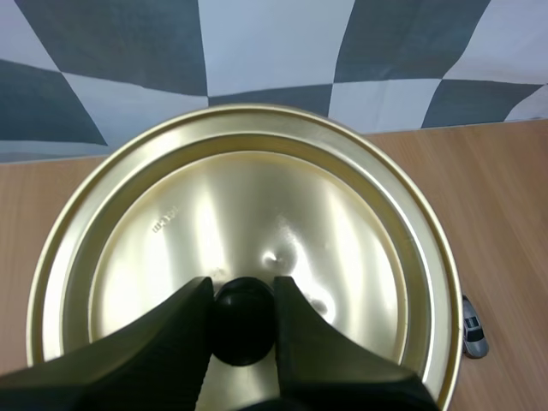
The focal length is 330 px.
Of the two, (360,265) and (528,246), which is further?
(528,246)

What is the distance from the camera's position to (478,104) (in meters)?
0.488

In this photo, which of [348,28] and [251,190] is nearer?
[251,190]

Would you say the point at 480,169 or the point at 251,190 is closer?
the point at 251,190

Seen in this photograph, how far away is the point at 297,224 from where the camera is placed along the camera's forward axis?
0.156 m

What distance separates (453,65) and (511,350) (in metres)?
0.352

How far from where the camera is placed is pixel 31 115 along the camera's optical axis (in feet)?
1.371

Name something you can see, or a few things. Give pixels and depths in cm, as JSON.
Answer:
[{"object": "lid", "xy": [258, 197], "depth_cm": 15.7}, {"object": "car", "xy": [473, 329], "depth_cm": 35.8}]

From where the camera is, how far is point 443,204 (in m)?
0.451

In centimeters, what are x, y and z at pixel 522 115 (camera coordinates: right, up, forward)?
(38.9, 14.4, 52.8)

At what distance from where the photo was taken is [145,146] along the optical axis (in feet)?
0.497

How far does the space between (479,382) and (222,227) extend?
364 mm

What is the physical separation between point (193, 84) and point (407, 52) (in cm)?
25.7

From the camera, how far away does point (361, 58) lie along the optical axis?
39.7 centimetres

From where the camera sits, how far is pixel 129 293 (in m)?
0.147

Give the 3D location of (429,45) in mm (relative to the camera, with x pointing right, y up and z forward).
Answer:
(179, 191, 396)

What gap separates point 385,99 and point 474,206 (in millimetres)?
192

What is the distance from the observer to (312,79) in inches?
15.92
